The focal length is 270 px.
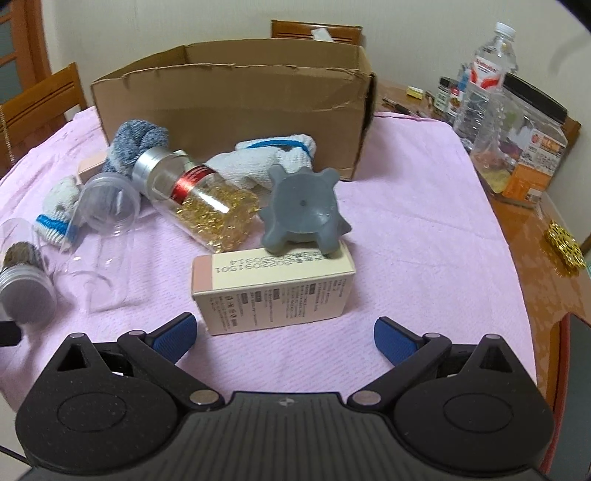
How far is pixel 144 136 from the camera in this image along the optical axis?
186 millimetres

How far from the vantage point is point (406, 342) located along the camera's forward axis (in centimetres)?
9.9

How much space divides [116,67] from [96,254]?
1.694m

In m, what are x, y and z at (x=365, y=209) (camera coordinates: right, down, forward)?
(0.067, -0.037, 0.221)

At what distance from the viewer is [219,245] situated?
0.169 metres

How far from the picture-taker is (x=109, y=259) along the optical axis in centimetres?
18.1

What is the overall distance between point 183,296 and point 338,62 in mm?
373

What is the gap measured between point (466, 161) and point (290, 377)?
0.340 m

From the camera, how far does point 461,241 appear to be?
20.0 centimetres

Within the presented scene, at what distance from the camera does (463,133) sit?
334mm

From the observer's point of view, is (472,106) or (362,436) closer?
(362,436)

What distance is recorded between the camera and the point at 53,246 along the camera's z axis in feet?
0.602

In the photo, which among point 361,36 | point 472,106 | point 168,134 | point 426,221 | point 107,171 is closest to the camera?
point 107,171

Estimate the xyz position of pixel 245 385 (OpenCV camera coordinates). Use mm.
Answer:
(-21, 68, 130)

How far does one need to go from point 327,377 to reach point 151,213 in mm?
186

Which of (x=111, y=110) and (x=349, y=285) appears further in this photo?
(x=111, y=110)

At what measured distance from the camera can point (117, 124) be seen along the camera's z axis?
24.0cm
